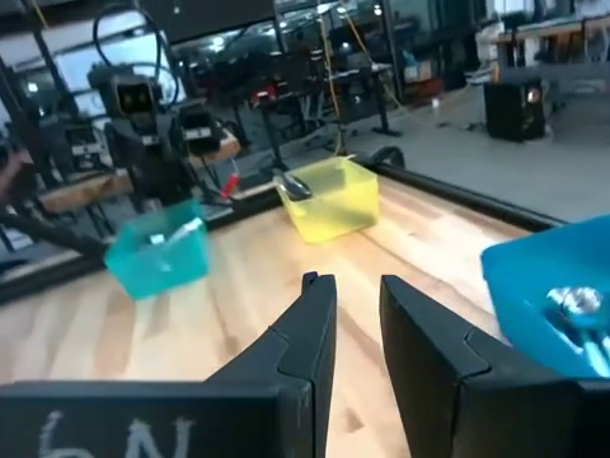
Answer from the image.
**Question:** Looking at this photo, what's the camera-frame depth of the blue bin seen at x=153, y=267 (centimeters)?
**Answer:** 47.8 cm.

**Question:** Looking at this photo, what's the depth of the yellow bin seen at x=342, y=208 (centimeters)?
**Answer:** 49.5 cm.

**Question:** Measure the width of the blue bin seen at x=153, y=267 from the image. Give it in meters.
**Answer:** 0.113 m.

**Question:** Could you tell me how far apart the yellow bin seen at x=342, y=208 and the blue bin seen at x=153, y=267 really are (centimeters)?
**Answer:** 23.1 cm.

